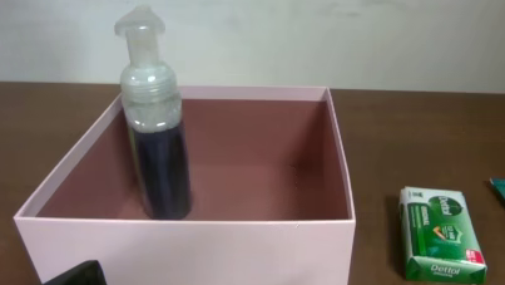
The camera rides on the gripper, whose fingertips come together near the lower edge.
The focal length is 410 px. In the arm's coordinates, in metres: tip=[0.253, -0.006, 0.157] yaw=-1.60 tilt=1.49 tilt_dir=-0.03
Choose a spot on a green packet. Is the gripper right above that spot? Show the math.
Green packet: pixel (440, 244)
Spot straight below the gripper: below the picture
Gap right in the picture ~ 0.108 m
Gap up in the picture ~ 0.162 m
Picture right, in the arm's axes = (cos(yaw), sin(yaw)) = (cos(-1.60), sin(-1.60)) = (-0.029, -1.000)
Picture up, in the arm's axes = (-sin(yaw), cos(yaw)) = (1.000, -0.029)
Move = gap right * picture right + gap up * picture up = 0.108 * (-0.029, -1.000) + 0.162 * (1.000, -0.029) = (0.159, -0.113) m
Target = tip + move = (0.253, -0.006) + (0.159, -0.113) = (0.412, -0.119) m
Length of the move = sqrt(0.159**2 + (-0.113)**2) = 0.195 m
Lined up (within 0.02 m)? 0.195 >= 0.02, so no
